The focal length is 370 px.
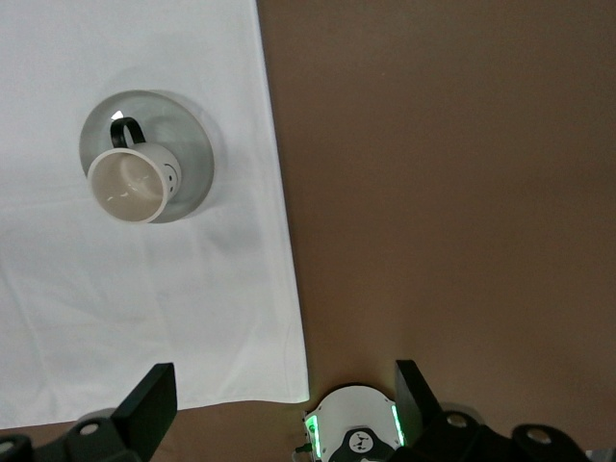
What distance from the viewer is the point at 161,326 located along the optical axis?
632mm

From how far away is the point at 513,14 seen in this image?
0.475 metres

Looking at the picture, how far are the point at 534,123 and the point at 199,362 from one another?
0.658 metres

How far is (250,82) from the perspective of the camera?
497 mm

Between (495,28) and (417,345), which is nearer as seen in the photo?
(495,28)

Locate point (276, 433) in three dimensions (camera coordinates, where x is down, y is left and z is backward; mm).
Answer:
(393, 66, -723)

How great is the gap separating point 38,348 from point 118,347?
0.457 ft

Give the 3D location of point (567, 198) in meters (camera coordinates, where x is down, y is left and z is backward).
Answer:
(-0.052, -0.395, -0.567)

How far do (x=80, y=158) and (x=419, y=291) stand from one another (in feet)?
1.823

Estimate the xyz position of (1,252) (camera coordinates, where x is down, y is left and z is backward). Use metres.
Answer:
(0.032, 0.485, -0.579)

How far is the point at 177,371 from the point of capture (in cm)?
66.5

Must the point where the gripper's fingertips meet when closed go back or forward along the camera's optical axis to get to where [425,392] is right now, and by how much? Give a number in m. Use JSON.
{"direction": "back", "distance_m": 0.042}

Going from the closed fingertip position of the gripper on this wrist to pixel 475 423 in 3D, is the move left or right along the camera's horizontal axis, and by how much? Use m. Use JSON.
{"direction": "right", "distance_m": 0.057}

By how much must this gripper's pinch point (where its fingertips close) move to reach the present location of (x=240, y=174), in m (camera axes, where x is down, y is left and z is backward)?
(-0.144, 0.092, -0.379)

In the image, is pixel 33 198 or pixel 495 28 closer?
pixel 495 28

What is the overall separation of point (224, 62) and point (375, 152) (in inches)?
9.40

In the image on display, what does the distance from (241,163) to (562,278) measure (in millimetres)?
555

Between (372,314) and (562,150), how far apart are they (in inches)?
14.98

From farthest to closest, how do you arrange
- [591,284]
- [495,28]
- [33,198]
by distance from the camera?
[591,284], [33,198], [495,28]

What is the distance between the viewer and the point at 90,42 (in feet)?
1.558

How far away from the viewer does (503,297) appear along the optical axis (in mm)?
625

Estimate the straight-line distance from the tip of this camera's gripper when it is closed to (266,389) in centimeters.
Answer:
57.2

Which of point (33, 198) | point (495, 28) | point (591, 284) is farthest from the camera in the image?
point (591, 284)

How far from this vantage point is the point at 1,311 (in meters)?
0.617

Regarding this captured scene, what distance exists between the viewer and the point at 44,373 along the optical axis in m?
0.663

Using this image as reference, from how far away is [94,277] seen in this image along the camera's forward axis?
0.598 meters

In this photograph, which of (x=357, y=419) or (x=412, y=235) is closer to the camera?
(x=412, y=235)
